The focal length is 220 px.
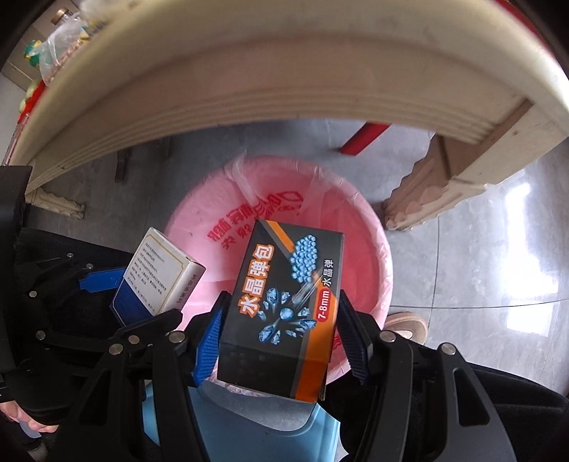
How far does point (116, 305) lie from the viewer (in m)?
0.14

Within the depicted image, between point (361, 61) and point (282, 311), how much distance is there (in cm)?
12.0

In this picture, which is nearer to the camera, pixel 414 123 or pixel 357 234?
pixel 414 123

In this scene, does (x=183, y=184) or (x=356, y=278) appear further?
(x=183, y=184)

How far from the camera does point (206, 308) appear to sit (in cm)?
28.6

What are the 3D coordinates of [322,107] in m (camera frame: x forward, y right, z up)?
(0.121, 0.026, 0.086)

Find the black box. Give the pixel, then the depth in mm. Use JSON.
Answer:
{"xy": [284, 305], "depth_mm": 97}

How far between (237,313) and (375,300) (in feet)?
0.48

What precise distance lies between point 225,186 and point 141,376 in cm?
22.2

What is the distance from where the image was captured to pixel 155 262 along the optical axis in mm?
143

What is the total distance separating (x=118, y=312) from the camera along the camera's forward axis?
0.447ft

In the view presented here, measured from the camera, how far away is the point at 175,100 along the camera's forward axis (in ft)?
0.36

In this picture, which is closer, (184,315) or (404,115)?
(404,115)

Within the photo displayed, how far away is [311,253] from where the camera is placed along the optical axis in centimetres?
11.0

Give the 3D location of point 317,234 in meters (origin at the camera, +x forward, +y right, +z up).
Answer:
(0.116, 0.019, 0.003)

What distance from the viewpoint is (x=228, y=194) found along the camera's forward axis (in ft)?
0.87

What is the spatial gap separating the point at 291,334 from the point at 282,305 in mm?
14

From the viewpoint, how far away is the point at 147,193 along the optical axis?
1.927 feet
